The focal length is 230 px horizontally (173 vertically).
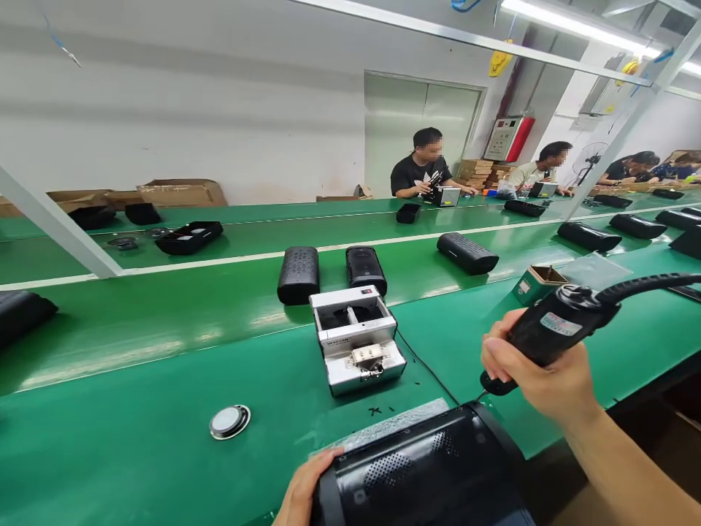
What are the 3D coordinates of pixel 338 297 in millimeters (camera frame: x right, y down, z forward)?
(-20, 84, 428)

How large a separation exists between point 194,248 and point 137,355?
1.741 feet

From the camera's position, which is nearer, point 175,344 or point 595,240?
point 175,344

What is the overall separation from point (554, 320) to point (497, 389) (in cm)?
15.8

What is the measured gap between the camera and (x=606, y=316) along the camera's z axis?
0.419 feet

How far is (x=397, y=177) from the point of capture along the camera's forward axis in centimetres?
180.8

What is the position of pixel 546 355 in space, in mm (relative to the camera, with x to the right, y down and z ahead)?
(162, 103, 167)

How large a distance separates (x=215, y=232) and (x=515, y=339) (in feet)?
3.657

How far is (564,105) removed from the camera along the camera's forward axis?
2.496 meters

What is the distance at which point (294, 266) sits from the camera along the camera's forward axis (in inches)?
24.56

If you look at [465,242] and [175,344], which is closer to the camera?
[175,344]

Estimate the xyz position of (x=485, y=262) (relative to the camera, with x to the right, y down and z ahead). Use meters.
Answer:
(0.449, -0.004, 0.706)

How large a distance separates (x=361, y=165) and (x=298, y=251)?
338.0 centimetres

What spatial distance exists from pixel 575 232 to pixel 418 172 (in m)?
1.265

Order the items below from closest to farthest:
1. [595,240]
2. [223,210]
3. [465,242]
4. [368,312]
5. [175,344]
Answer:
[368,312], [175,344], [465,242], [595,240], [223,210]

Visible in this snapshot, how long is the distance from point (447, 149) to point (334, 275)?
15.317 ft

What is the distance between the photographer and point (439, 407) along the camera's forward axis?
1.194 ft

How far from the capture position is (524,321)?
0.577ft

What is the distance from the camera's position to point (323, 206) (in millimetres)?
1717

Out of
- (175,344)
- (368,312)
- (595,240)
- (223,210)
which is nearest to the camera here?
(368,312)

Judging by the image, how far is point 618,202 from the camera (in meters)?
1.686

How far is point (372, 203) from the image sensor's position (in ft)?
6.079

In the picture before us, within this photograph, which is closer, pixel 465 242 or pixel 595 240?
pixel 465 242
